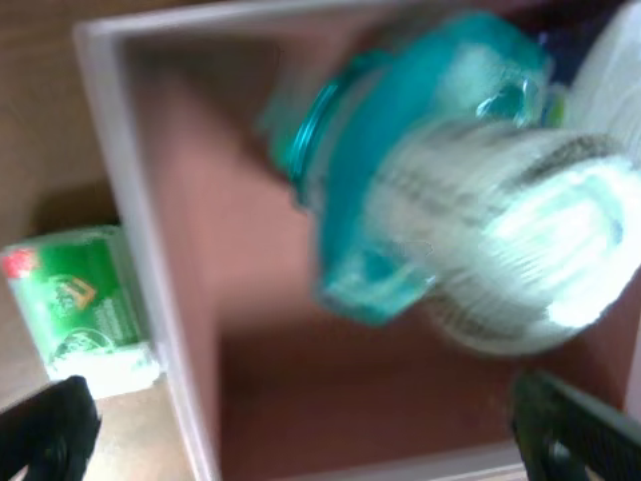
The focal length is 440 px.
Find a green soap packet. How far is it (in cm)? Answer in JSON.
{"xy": [68, 267], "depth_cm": 20.6}
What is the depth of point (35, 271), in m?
0.204
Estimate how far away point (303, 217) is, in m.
0.234
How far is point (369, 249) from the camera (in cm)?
11.6
